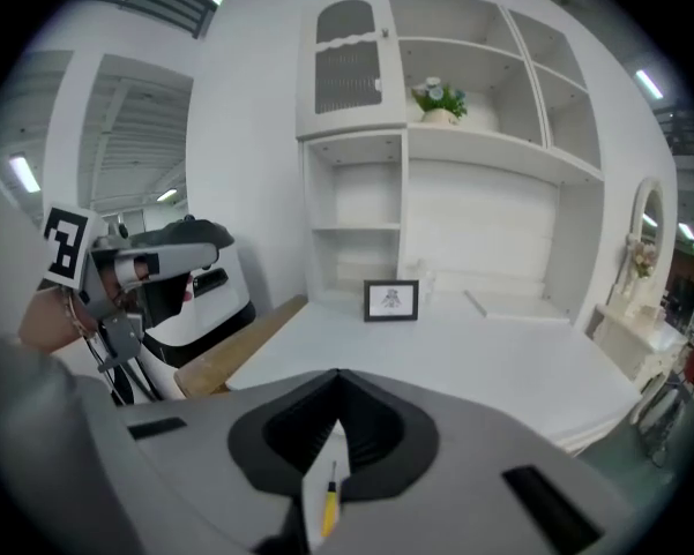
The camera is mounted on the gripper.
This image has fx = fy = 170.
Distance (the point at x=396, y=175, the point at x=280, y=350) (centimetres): 68.1
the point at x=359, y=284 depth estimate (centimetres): 70.1
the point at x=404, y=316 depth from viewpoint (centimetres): 46.2
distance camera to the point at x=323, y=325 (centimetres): 44.9
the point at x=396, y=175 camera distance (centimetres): 58.9
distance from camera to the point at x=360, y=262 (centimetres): 73.2
